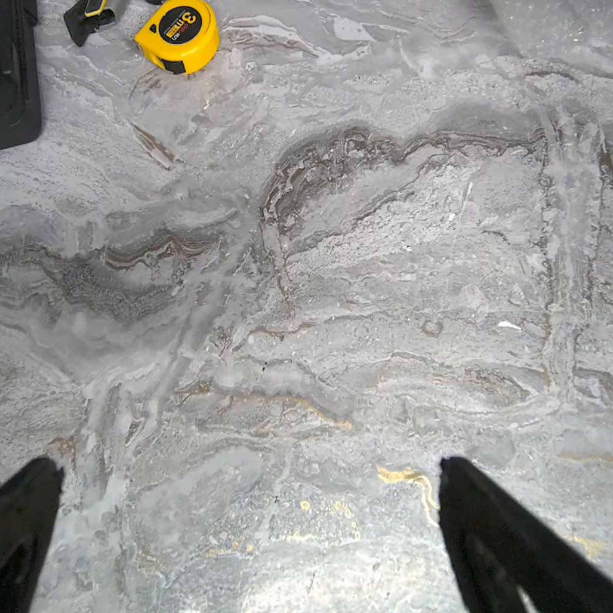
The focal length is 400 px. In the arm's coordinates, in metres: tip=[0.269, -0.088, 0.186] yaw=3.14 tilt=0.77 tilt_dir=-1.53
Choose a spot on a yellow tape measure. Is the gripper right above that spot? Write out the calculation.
Yellow tape measure: pixel (178, 33)
Spot straight below the gripper: (263, 426)
Offset right in the image ~ -0.063 m
Offset up in the image ~ 0.277 m
Image right, in the arm's axes = (cos(yaw), sin(yaw)) = (cos(3.14), sin(3.14)) = (-1.000, 0.002)
Image up, in the arm's axes = (-sin(yaw), cos(yaw)) = (-0.002, -1.000)
Move = offset right * image right + offset up * image up = -0.063 * (-1.000, 0.002) + 0.277 * (-0.002, -1.000) = (0.062, -0.277) m
Goal = tip + move = (0.269, -0.088) + (0.062, -0.277) = (0.331, -0.365) m
Length of the move = sqrt(0.062**2 + (-0.277)**2) = 0.284 m
Lined up (within 0.02 m)? 0.284 >= 0.02, so no
